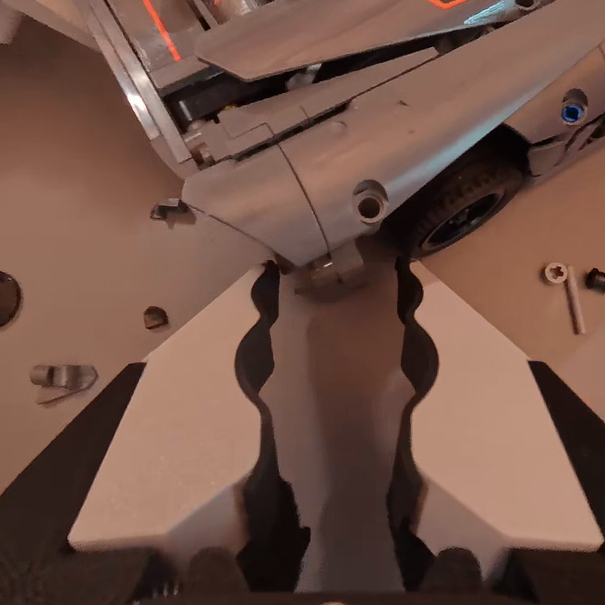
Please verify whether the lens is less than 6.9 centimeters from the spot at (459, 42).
no
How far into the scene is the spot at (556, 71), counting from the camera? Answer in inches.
That's 4.0 inches.
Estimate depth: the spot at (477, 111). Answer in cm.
10.0 centimeters.
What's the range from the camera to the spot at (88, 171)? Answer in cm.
The depth is 20.2 centimeters.
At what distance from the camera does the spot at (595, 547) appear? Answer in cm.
5.8 centimeters or so.
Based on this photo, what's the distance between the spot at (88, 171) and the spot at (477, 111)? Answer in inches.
6.4 inches or so.
